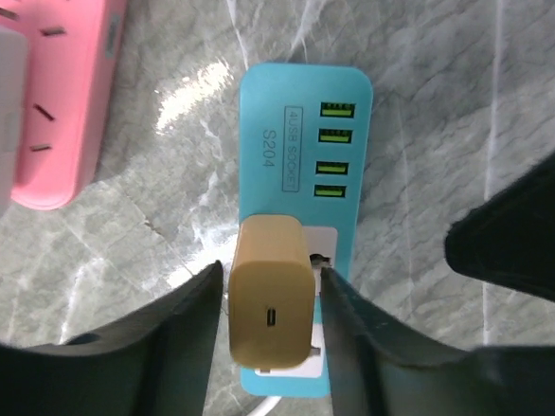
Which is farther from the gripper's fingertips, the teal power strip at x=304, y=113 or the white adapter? white adapter
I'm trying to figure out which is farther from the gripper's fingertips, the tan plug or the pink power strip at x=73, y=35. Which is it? pink power strip
